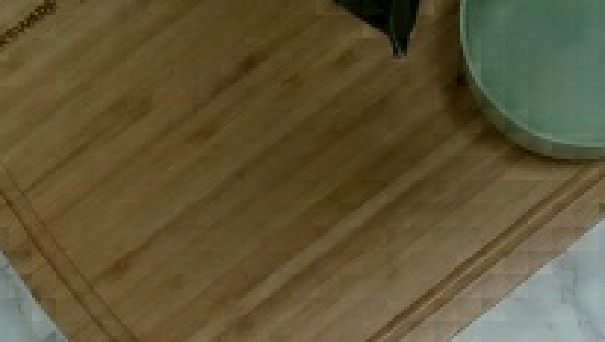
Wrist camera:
How far into the scene is the cutting board at (213,196), counting from the camera (meters)? Roughly is fine. 0.44 metres
Estimate the distance from the camera to the point at (163,260). Use meters. Roughly is fine. 0.44 metres
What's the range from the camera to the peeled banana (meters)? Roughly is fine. not visible
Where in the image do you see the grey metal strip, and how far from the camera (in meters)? grey metal strip not visible
